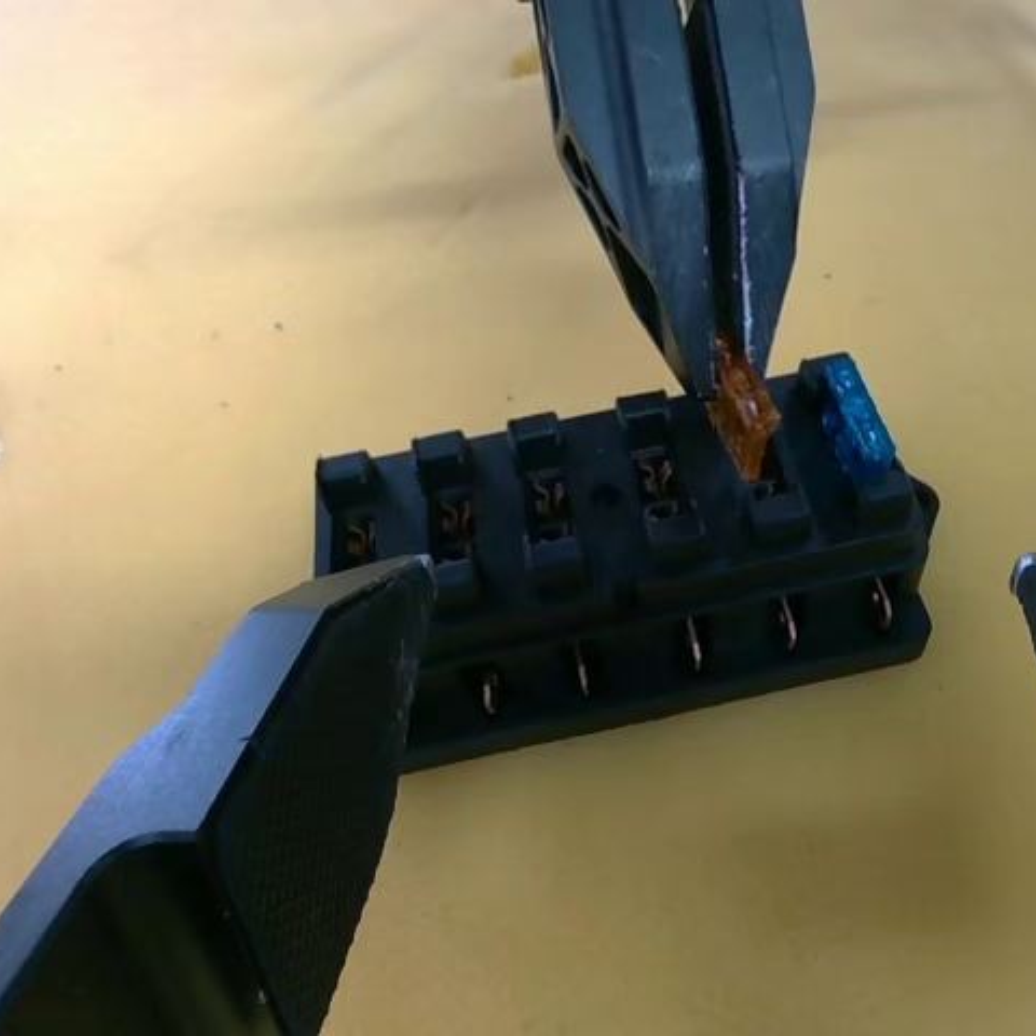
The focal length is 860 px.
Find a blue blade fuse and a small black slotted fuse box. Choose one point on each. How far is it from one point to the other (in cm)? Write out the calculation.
Blue blade fuse: at (864, 443), depth: about 11.9 cm
Small black slotted fuse box: at (624, 583), depth: about 11.9 cm
Difference across the image: about 3.9 cm
Depth difference = 11.9 - 11.9 = 0.0 cm
Straight-line distance = sqrt(difference across the image^2 + depth difference^2) = sqrt(3.9^2 + 0.0^2) = 3.9 cm
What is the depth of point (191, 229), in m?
0.224
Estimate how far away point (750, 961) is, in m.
0.114
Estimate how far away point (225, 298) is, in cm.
20.6
